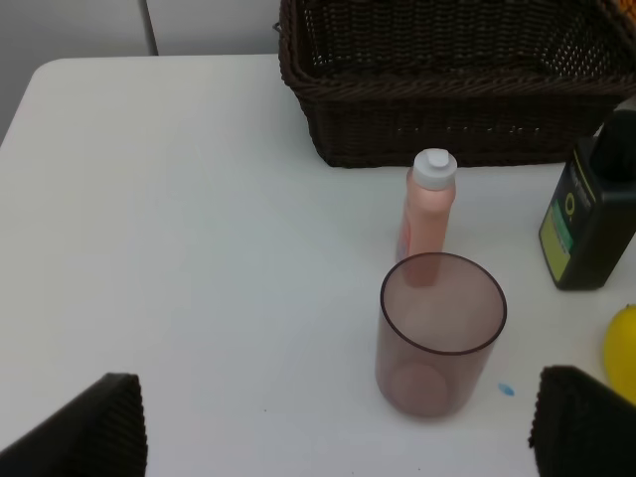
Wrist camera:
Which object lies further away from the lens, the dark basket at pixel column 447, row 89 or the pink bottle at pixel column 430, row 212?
dark basket
